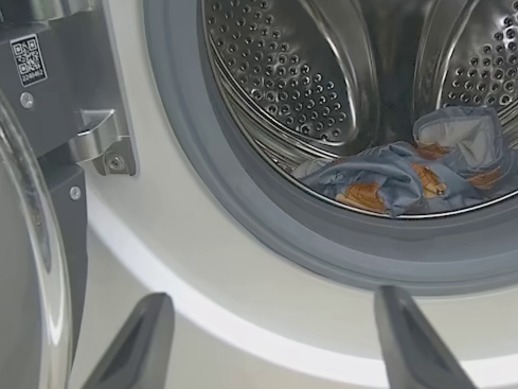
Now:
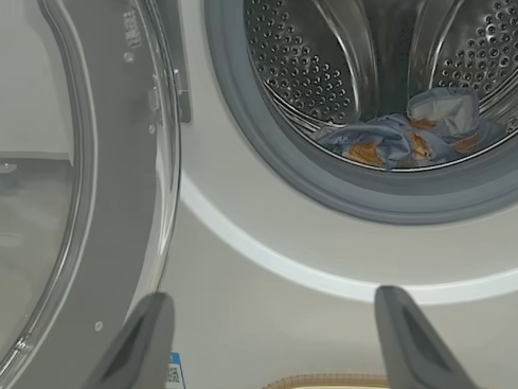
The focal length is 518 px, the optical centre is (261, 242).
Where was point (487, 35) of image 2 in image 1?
[505, 39]
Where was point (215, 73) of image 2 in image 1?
[166, 113]
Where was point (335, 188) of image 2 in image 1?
[328, 251]
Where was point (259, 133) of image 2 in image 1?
[227, 187]
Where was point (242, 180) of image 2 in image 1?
[208, 244]
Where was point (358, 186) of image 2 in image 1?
[357, 248]
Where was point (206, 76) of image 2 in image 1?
[153, 117]
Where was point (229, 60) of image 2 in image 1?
[183, 97]
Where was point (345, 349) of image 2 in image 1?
out of view
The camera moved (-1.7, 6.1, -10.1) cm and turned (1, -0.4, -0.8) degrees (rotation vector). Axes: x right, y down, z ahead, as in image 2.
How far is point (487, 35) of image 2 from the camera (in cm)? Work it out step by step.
Same point in image 1: (505, 39)
Lens distortion: small
With the camera's turn undone = (505, 39) rotated by (-1, 0.4, 0.8) degrees = (511, 52)
Shift in x = 511 - 487 = 24 px
Pixels from centre = 511 - 261 = 250 px
Depth = (focal length * move right - pixels from centre * move ahead) / shift = (518 * (-1.7) - 250 * (-10.1)) / 24 = (-880.6 - (-2525)) / 24 = 1644.4 / 24 = 68.5 cm
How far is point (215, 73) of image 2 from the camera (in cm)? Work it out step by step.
Same point in image 1: (166, 113)
Lens distortion: small
With the camera's turn undone = (166, 113) rotated by (-1, 0.4, 0.8) degrees = (172, 121)
Shift in y = 121 - 73 = 48 px
Pixels from centre = 121 - 242 = -121 px
Depth = (focal length * move down - pixels from centre * move ahead) / shift = (518 * 6.1 - (-121) * (-10.1)) / 48 = (3159.8 - 1222.1) / 48 = 1937.7 / 48 = 40.4 cm
